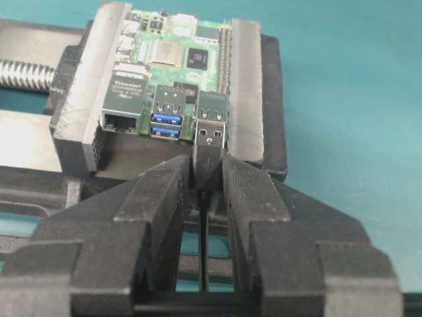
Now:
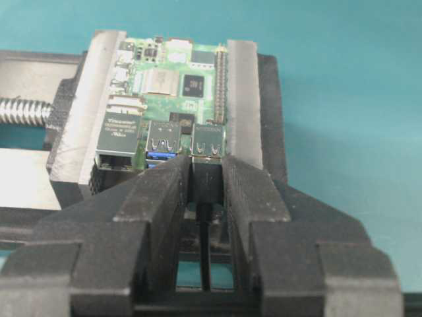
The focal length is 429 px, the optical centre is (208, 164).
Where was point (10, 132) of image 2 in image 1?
[10, 97]
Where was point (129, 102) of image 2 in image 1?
[134, 69]
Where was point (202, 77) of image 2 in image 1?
[207, 51]
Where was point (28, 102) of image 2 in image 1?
[31, 65]
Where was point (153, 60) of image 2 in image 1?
[159, 32]
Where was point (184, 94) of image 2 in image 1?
[188, 66]
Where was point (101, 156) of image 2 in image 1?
[106, 116]
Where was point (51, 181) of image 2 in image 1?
[55, 139]
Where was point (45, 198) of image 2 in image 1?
[46, 160]
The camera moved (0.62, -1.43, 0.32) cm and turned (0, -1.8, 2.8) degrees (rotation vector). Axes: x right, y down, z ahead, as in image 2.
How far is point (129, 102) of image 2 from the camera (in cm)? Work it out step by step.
In image 1: (134, 69)
Lens distortion: small
Without the rotation = (134, 69) rotated by (0, 1.8, -2.8) degrees = (143, 73)
Parallax in y = 73 − 102 = -29 px
Pixels from centre = 73 − 164 = -91 px
Depth = (focal length × move down − pixels from centre × move ahead) / parallax = (429 × (-1.43) − (-91) × 0.32) / (-29) = (-613.47 − (-29.12)) / (-29) = -584.35 / (-29) = 20.2 cm
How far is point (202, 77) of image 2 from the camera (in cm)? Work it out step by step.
In image 1: (207, 51)
Lens distortion: small
Without the rotation = (207, 51) rotated by (0, 1.8, -2.8) degrees = (215, 51)
Parallax in y = 51 − 77 = -26 px
Pixels from centre = 51 − 164 = -113 px
Depth = (focal length × move down − pixels from centre × move ahead) / parallax = (429 × (-1.43) − (-113) × 0.32) / (-26) = (-613.47 − (-36.16)) / (-26) = -577.31 / (-26) = 22.2 cm
